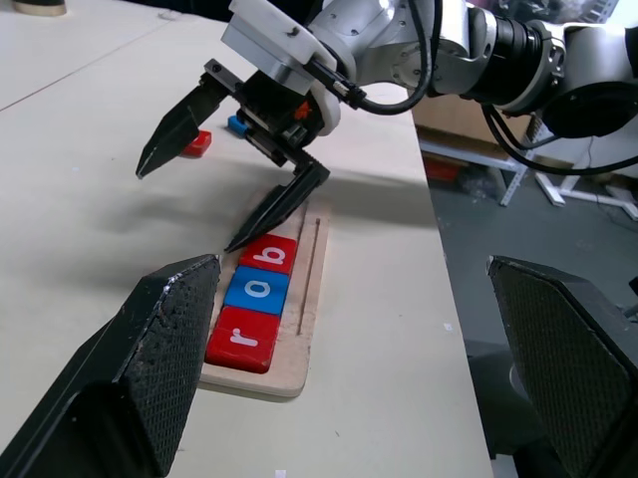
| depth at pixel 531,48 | 28 centimetres |
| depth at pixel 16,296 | 21 centimetres |
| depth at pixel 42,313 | 21 centimetres |
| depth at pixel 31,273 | 22 centimetres |
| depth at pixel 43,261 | 23 centimetres |
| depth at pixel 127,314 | 7 centimetres |
